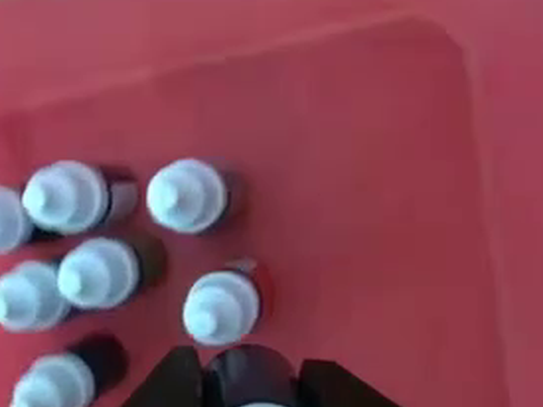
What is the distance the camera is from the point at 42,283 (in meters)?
0.180

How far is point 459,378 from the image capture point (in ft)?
0.603

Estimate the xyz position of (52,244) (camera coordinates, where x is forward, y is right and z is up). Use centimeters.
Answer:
(19.8, -7.0, -1.3)

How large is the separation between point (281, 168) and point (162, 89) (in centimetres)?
4.5

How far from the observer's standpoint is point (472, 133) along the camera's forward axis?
0.184 metres

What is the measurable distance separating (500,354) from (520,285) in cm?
2.0

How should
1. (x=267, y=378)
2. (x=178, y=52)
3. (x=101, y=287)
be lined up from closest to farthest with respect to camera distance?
(x=267, y=378)
(x=101, y=287)
(x=178, y=52)

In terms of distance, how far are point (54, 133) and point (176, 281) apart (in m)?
0.063

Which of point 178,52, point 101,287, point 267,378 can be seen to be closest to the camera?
point 267,378

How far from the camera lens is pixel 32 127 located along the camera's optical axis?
0.678 ft

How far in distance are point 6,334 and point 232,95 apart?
109 millimetres

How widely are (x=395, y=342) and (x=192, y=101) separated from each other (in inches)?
3.67

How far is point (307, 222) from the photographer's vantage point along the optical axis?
0.190 meters

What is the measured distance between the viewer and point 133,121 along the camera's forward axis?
0.200m

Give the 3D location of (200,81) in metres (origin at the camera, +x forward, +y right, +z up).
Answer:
(0.197, -0.022, 0.036)

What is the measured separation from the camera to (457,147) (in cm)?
18.5

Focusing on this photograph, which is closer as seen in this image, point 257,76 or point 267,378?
point 267,378

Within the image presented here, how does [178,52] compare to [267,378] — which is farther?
[178,52]

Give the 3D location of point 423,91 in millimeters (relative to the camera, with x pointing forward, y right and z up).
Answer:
(186, 41, 30)

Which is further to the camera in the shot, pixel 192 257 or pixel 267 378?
pixel 192 257

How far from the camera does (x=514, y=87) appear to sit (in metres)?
0.183

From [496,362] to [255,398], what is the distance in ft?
0.381

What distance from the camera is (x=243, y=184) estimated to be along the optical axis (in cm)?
19.3
